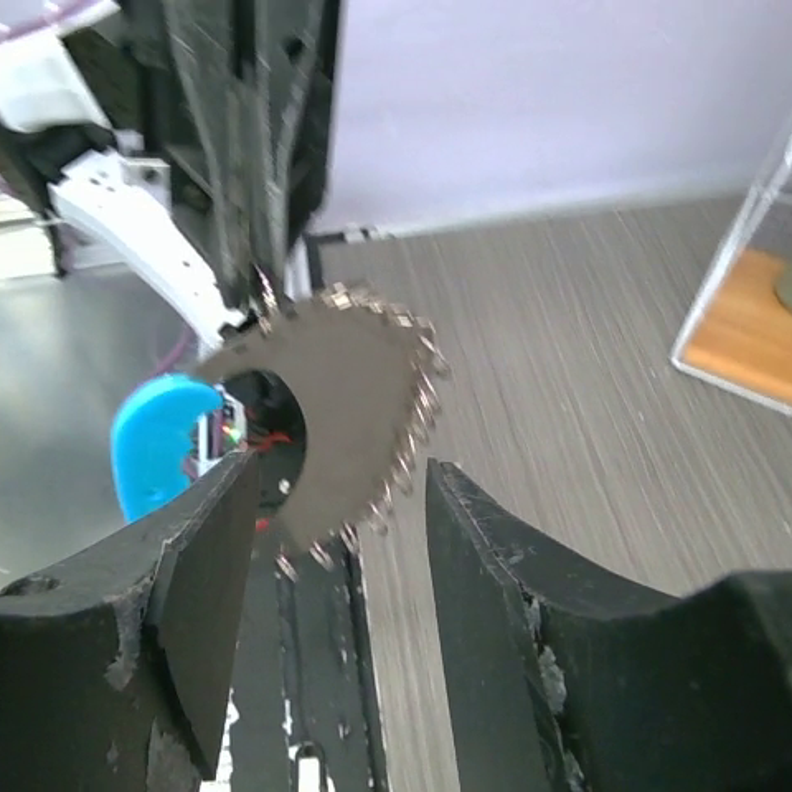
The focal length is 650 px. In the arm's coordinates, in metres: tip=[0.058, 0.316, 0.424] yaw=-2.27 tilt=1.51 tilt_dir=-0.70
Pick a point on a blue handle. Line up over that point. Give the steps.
Blue handle: at (155, 419)
Where the gripper would land: (384, 743)
Gap right in the picture ~ -0.061 m
Gap up in the picture ~ 0.040 m
Picture right, in the arm's axes = (cos(yaw), sin(yaw)) = (cos(-2.27), sin(-2.27)) = (-0.644, -0.765)
Picture up, in the arm's axes = (-sin(yaw), cos(yaw)) = (0.765, -0.644)
Move = gap right * picture right + gap up * picture up = -0.061 * (-0.644, -0.765) + 0.040 * (0.765, -0.644) = (0.070, 0.021) m
New position = tip + move = (0.058, 0.316) + (0.070, 0.021) = (0.128, 0.337) m
Length of the move = sqrt(0.070**2 + 0.021**2) = 0.073 m
Lined up before moving (within 0.02 m)? 0.073 >= 0.02, so no
